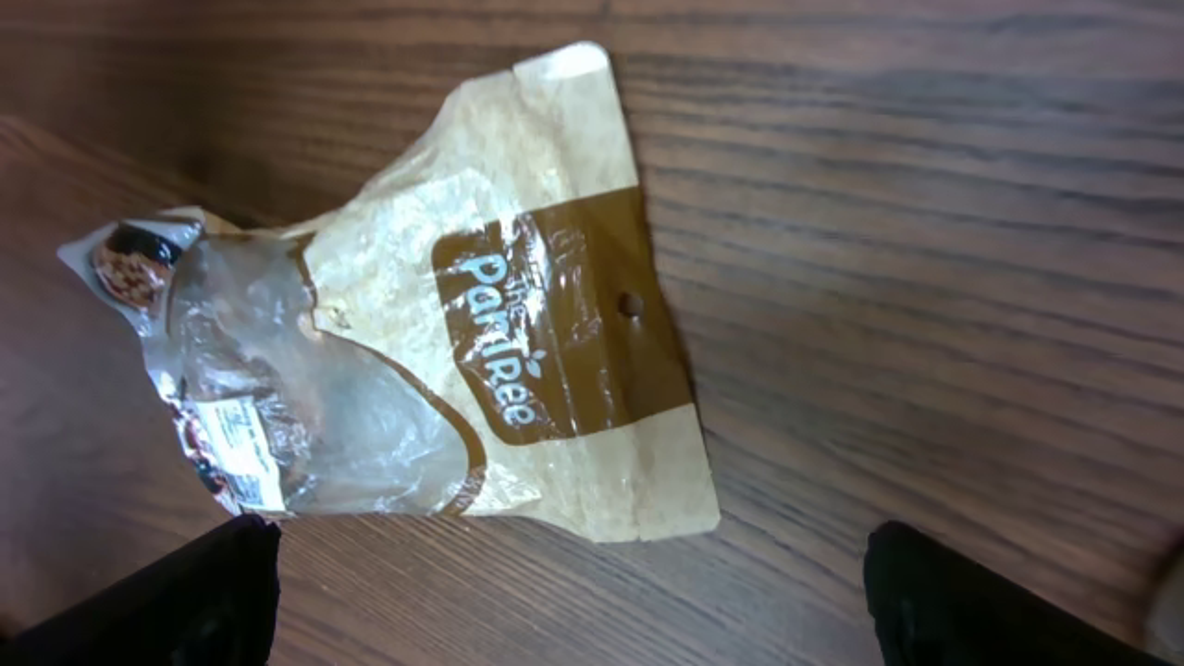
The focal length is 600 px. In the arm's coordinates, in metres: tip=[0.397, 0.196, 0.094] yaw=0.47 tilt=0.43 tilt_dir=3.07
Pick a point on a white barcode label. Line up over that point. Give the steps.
White barcode label: at (228, 415)
Where the gripper would land: (705, 382)
Error right in the picture ≈ -0.176 m
Error up in the picture ≈ -0.027 m
Picture right, in the arm's axes = (cos(yaw), sin(yaw)) = (cos(0.47), sin(0.47)) = (0.892, 0.453)
Picture up, in the arm's axes = (-sin(yaw), cos(yaw)) = (-0.453, 0.892)
Move = error right × picture right + error up × picture up = -0.176 × (0.892, 0.453) + (-0.027) × (-0.453, 0.892) = (-0.145, -0.104) m
New position = tip + move = (0.397, 0.196) + (-0.145, -0.104) = (0.252, 0.092) m
Distance to move = √((-0.145)² + (-0.104)²) = 0.178 m
Lined up before moving (within 0.02 m)? 0.178 ≥ 0.02, so no
